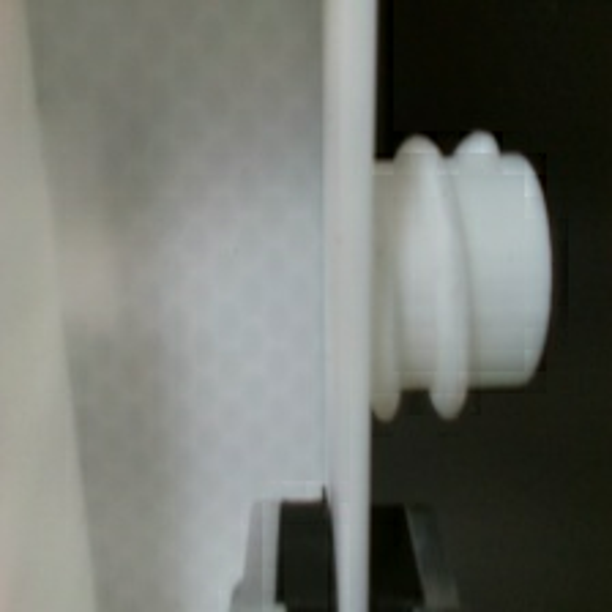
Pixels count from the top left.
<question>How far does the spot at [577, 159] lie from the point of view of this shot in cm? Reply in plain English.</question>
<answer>Looking through the camera, the spot at [577, 159] is about 10.9 centimetres away.</answer>
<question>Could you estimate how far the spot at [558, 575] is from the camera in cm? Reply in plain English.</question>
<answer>The spot at [558, 575] is at a depth of 12.8 centimetres.</answer>
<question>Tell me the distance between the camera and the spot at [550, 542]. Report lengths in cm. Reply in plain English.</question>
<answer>The estimated depth of the spot at [550, 542] from the camera is 12.6 centimetres.</answer>
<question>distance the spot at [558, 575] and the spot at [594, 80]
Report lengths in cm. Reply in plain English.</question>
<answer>The distance separating the spot at [558, 575] and the spot at [594, 80] is roughly 7.9 centimetres.</answer>
